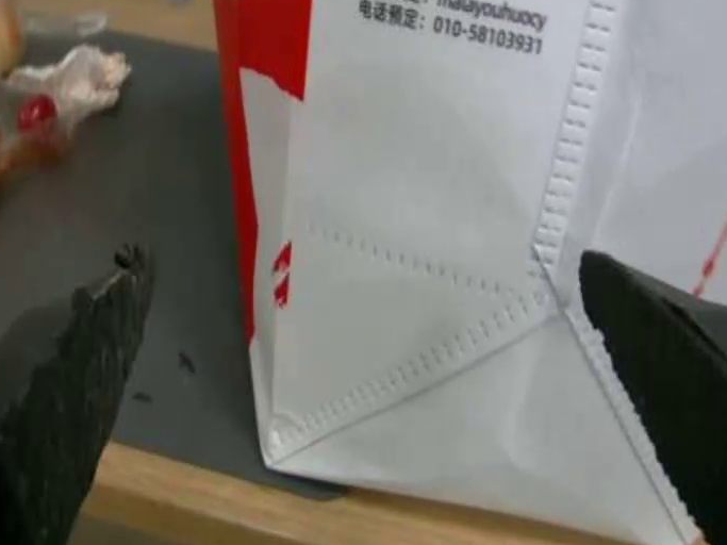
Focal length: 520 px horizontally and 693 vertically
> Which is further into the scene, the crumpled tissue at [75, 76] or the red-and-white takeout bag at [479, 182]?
crumpled tissue
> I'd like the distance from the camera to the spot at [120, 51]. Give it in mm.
507
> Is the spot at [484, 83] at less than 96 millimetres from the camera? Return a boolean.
False
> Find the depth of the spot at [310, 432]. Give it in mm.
231
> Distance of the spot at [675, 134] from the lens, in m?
0.165
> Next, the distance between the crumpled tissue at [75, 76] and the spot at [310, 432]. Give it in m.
0.329
